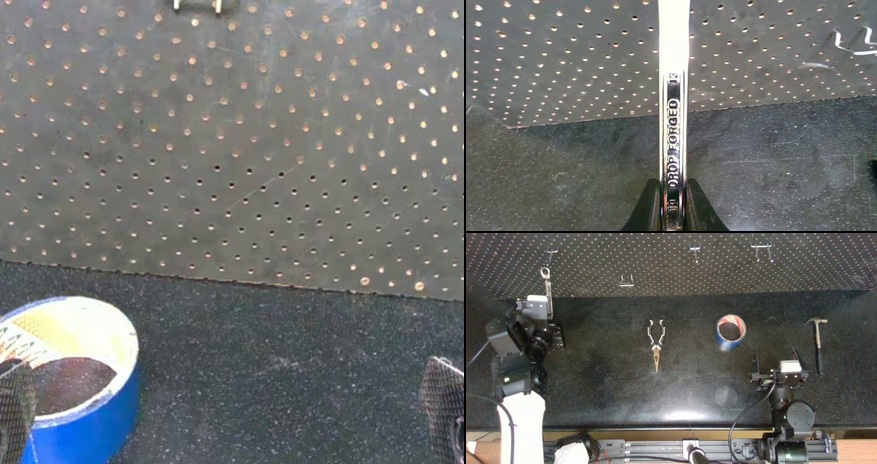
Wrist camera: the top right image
* **the spot at <688, 108> to the wrench shaft seen at <673, 96> depth separation:** 232 mm.
* **the spot at <527, 25>/the spot at <539, 124> farther from lens:** The spot at <539, 124>.
* **the spot at <526, 87> z-depth:** 259 mm.
* **farther item, the spot at <686, 195> vs the spot at <580, 27>:** The spot at <580, 27>.
